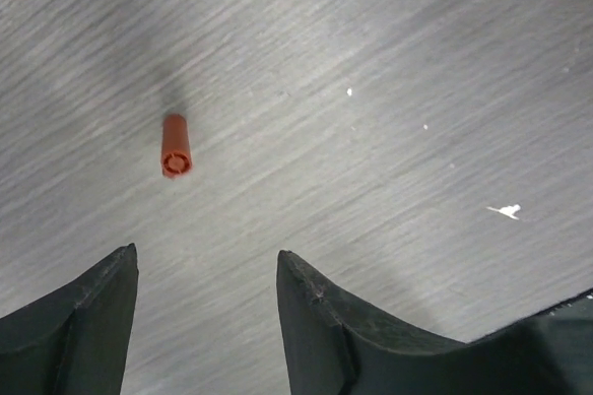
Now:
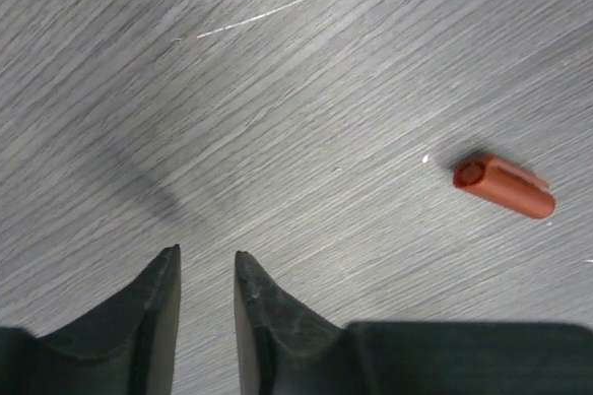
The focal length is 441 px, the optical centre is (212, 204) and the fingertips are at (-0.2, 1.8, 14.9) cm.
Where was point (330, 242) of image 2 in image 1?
[279, 164]
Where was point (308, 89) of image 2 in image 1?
[261, 21]
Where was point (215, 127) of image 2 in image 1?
[193, 45]
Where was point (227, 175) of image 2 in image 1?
[199, 89]
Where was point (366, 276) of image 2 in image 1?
[309, 204]
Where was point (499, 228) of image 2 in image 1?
[413, 166]
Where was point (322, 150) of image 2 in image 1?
[271, 75]
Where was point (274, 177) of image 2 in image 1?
[235, 95]
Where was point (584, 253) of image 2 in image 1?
[483, 199]
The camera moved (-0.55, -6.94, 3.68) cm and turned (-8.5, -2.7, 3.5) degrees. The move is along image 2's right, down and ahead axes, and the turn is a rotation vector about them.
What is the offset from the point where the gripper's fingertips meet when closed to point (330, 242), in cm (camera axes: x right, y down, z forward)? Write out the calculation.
Same point in image 1: (279, 164)
Lens distortion: small
Corrected for the turn = (279, 164) rotated by (8.5, 2.7, -3.5) degrees = (298, 91)
Disparity in y = 91 - 242 = -151 px
Pixels from centre = 91 - 204 = -113 px
Depth = (focal length × move down - pixels from centre × move ahead) / disparity = (441 × (-6.94) - (-113) × 3.68) / (-151) = (-3060.54 - (-415.84)) / (-151) = -2644.7 / (-151) = 17.5 cm
Right of the camera = (x - centre x) × depth / focal length = (330 - 212) × 17.5 / 441 = 4.7 cm
Down from the camera = (y - centre y) × depth / focal length = (242 - 204) × 17.5 / 441 = 1.5 cm
From the fingertips = (right, down, depth) - fingertips = (4.7, 1.5, 17.5) - (-0.2, 1.8, 14.9) = (4.9, -0.3, 2.6) cm
Is that point where the fingertips would close? no
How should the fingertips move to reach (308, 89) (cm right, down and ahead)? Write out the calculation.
Same point in image 1: (261, 21)
Lens distortion: small
Corrected for the turn = (261, 21) rotated by (8.5, 2.7, -3.5) degrees = (273, -66)
Disparity in y = -66 - 89 = -155 px
Pixels from centre = -66 - 204 = -270 px
Depth = (focal length × move down - pixels from centre × move ahead) / disparity = (441 × (-6.94) - (-270) × 3.68) / (-155) = (-3060.54 - (-993.6)) / (-155) = -2066.94 / (-155) = 13.3 cm
Right of the camera = (x - centre x) × depth / focal length = (308 - 212) × 13.3 / 441 = 2.9 cm
Down from the camera = (y - centre y) × depth / focal length = (89 - 204) × 13.3 / 441 = -3.5 cm
From the fingertips = (right, down, depth) - fingertips = (2.9, -3.5, 13.3) - (-0.2, 1.8, 14.9) = (3.1, -5.3, -1.6) cm
Is that point where the fingertips would close? no
